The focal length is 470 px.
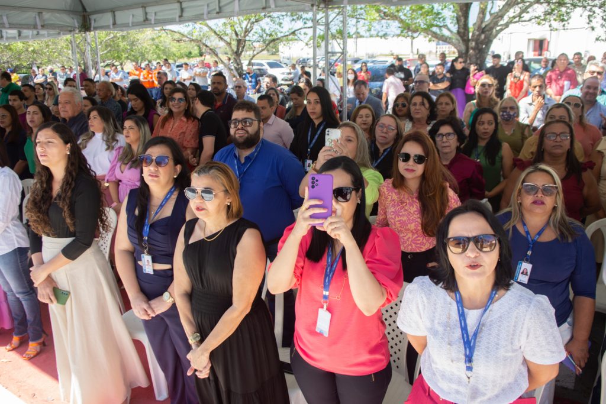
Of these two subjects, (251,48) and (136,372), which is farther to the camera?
(251,48)

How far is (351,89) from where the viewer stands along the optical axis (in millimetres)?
10711

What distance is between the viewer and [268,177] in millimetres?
3102

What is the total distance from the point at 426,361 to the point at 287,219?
5.22ft

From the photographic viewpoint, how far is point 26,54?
25453 mm

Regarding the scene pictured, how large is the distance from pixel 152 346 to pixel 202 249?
94cm

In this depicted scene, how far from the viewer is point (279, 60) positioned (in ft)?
110

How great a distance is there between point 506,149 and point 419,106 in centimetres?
106

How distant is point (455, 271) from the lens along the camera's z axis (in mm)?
1676

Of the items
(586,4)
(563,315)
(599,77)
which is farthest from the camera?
(586,4)

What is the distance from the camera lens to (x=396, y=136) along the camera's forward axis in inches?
154

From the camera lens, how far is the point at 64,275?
2.78m

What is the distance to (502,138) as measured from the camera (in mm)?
4527

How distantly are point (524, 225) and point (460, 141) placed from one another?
1.83 meters

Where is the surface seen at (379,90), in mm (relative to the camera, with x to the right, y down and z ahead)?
(2297, -3335, 14047)

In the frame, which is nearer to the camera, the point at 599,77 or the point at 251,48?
the point at 599,77

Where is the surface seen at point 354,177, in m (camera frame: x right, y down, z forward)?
(0.21, -0.10, 1.88)

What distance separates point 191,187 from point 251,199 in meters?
0.94

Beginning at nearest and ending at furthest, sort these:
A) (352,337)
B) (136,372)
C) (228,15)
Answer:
(352,337) → (136,372) → (228,15)

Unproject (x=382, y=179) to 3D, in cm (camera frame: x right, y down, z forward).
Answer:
(55, -16, 326)

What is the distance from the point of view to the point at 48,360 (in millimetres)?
3381

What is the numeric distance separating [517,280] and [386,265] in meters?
0.94

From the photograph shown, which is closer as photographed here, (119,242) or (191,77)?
(119,242)
